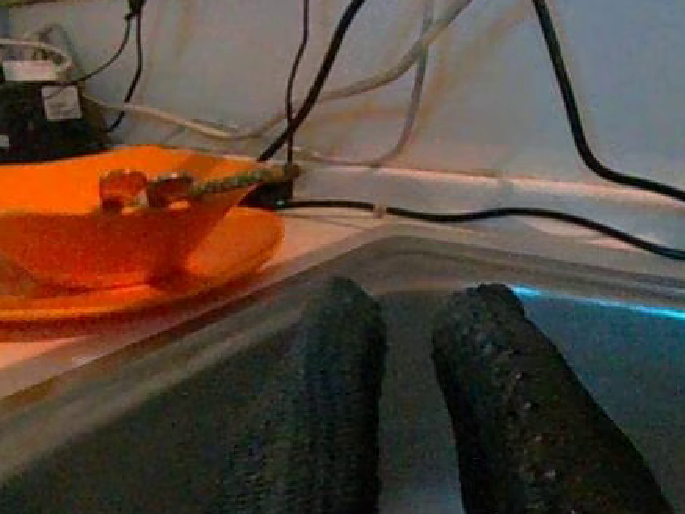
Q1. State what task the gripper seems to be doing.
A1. The gripper's two dark fingers are apart with nothing between them, so the task isn't clear, though it may be working with the dishes nearby.

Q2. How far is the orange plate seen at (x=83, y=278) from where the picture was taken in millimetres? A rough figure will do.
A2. 346mm

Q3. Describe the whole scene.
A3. Two dark, textured gripper fingers reach in from the bottom over a grey, rimmed surface that looks like a tray or sink. To the left, an orange bowl sits on an orange plate, with what looks like a utensil at the bowl's rim. Black and pale cables run along and hang against the light wall behind, and a dark device stands in the upper left.

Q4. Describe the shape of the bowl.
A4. The bowl is wide and flared, narrowing toward its base.

